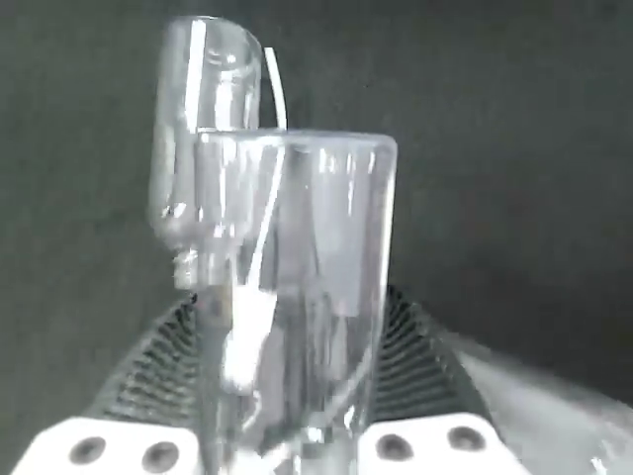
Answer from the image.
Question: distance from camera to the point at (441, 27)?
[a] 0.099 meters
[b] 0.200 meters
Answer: b

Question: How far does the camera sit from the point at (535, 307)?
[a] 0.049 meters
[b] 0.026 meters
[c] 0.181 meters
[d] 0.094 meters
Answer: c

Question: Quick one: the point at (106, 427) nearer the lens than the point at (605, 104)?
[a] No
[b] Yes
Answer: b

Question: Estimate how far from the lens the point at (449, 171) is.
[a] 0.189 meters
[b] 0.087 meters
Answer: a

